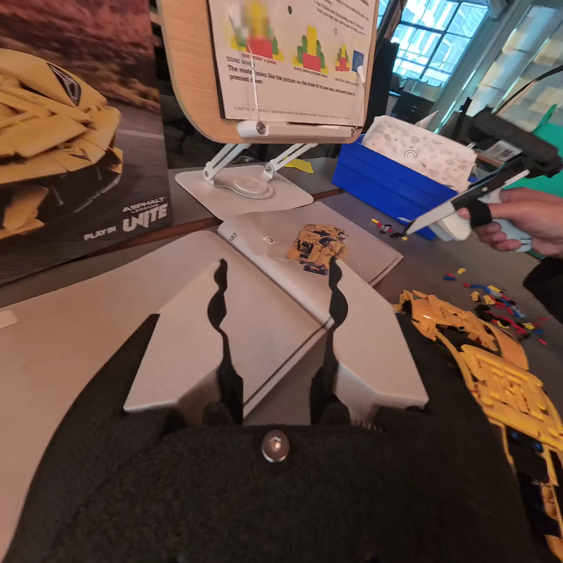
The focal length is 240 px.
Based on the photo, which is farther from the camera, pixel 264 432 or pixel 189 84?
pixel 189 84

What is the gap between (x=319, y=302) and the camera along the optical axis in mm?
255

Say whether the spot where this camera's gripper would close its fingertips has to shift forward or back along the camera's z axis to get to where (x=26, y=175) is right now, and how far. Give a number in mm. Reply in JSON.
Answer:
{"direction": "forward", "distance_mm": 24}

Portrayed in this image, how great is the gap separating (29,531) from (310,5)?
1.429 ft

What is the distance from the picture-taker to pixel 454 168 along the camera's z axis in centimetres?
52.6

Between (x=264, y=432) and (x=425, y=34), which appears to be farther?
(x=425, y=34)

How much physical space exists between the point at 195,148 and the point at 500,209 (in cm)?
237.0

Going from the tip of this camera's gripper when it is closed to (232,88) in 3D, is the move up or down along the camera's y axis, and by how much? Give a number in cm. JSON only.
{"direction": "up", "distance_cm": 17.9}

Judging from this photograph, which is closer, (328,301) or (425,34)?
(328,301)

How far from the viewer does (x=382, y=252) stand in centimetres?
41.0

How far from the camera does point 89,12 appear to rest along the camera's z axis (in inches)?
6.36

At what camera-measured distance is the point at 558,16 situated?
414.4 centimetres

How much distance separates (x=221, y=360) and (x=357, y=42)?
0.47 m

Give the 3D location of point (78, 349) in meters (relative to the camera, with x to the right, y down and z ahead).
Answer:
(-0.156, 0.052, 0.181)

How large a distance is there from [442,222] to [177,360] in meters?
0.39

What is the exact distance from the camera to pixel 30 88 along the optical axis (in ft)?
0.52

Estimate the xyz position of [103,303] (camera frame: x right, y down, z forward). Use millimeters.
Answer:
(-159, 20, 211)

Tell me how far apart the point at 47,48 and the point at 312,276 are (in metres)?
0.27

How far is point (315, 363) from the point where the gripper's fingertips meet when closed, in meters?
0.13

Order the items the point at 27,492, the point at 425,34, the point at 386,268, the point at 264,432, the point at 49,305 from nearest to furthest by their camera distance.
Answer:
1. the point at 264,432
2. the point at 27,492
3. the point at 49,305
4. the point at 386,268
5. the point at 425,34

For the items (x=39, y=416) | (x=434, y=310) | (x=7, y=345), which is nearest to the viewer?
(x=39, y=416)

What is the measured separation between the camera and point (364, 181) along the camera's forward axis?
20.67 inches

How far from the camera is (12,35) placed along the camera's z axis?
0.14m

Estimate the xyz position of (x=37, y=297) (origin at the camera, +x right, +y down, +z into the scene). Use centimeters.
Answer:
(-20.7, 1.4, 20.0)

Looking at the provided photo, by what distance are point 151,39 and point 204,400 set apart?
0.923 ft

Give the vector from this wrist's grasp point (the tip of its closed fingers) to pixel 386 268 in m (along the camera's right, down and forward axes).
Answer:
(0.169, -0.007, 0.226)

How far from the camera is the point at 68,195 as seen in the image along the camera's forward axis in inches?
8.05
